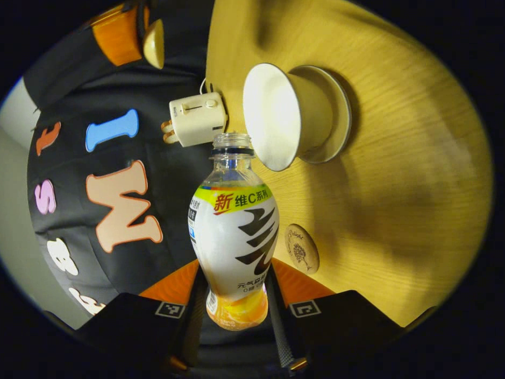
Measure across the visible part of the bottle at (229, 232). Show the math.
Physical span: about 5.1 cm
Opposite edges: (189, 232), (277, 232)
Span in the image = 277 - 189 = 88 px
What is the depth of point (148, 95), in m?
0.585
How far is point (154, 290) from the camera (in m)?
0.078
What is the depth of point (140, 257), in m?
0.576
